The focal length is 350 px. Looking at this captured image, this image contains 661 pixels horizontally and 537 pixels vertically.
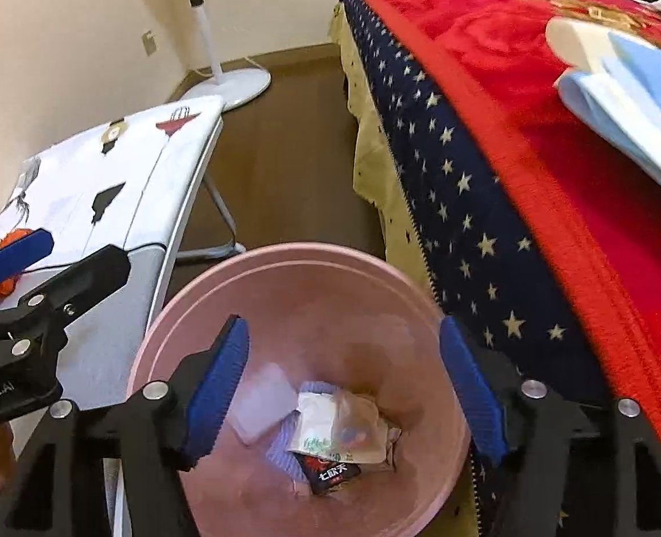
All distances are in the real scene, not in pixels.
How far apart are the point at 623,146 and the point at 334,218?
28.42 inches

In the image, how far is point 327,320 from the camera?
1.076 feet

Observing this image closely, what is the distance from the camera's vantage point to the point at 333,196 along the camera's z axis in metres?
0.849

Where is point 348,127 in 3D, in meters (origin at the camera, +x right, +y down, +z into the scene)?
(0.054, -0.431, 1.023)

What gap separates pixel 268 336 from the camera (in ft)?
1.108

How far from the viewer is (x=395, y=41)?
0.941 feet

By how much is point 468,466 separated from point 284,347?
224mm

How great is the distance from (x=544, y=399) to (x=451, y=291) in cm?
14.6

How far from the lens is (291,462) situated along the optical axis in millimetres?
408

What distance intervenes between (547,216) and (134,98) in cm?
122.9

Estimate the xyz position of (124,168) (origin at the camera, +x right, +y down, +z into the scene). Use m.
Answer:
(-0.282, -0.129, 0.407)

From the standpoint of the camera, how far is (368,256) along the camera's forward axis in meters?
0.270

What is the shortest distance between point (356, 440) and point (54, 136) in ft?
2.878

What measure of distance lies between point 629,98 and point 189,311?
32.4 cm

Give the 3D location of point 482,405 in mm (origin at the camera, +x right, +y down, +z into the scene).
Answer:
(37, 34, 76)

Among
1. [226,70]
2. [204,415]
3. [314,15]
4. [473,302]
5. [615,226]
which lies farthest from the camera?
[226,70]

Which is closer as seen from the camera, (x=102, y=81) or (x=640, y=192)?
(x=640, y=192)

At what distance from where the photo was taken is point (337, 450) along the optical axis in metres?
0.395

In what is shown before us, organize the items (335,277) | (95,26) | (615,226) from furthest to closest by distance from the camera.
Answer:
(95,26) > (335,277) > (615,226)

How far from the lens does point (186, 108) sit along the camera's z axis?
0.474 meters

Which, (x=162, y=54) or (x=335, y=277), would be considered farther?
(x=162, y=54)

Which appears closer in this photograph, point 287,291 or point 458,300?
point 458,300

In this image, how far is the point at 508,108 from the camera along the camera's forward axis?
162 millimetres
